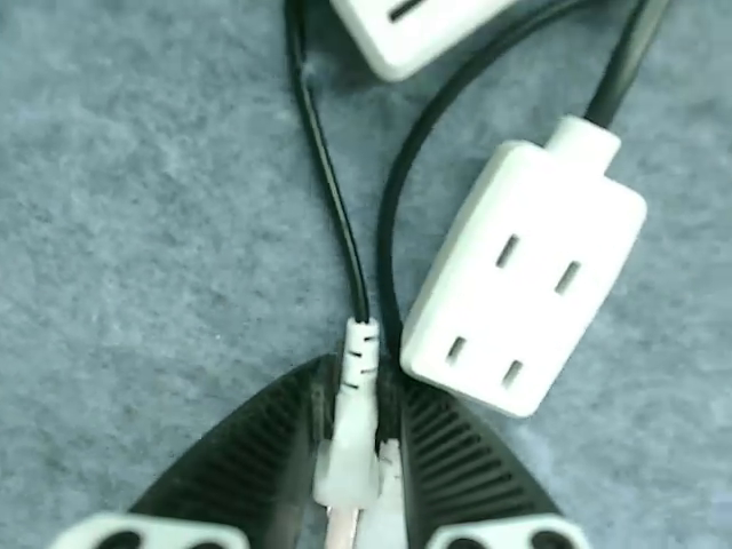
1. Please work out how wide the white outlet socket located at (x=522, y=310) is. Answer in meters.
roughly 0.031 m
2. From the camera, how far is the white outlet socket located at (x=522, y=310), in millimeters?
roughly 96 mm
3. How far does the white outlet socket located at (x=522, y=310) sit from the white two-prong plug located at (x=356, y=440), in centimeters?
roughly 4.8 cm
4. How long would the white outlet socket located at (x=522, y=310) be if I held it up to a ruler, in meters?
roughly 0.054 m
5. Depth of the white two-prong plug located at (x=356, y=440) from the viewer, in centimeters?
roughly 11.5 cm
